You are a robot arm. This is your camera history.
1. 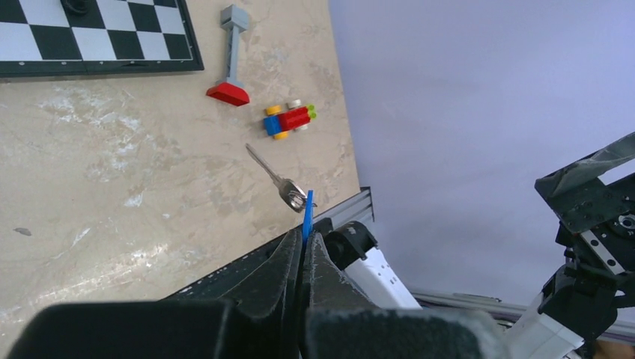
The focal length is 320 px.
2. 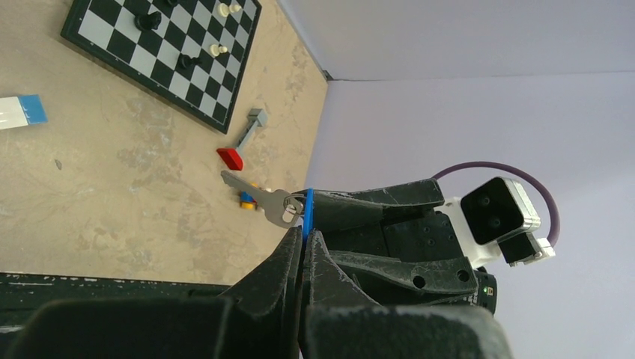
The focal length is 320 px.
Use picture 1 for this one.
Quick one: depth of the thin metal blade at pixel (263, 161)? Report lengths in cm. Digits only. 60.1
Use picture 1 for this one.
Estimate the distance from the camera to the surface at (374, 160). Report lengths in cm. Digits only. 86.0
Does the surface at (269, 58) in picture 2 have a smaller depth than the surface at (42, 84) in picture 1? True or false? false
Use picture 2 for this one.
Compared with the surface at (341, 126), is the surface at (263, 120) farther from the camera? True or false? false
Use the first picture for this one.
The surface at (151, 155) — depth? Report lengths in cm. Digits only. 43.8
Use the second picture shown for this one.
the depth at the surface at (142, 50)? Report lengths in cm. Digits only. 48.7
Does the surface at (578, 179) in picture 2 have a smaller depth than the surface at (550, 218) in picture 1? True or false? false
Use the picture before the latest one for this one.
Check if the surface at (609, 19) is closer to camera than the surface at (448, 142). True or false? true
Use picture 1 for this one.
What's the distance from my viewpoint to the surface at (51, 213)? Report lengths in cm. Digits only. 34.9
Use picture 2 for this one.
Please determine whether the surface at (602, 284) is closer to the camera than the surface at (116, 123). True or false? false
